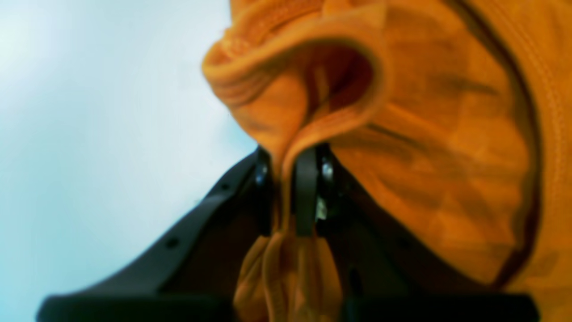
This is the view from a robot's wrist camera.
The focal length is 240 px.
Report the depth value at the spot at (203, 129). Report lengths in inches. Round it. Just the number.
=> 6
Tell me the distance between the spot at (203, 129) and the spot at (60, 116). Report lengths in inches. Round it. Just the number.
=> 4
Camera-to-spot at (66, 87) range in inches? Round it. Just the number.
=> 6
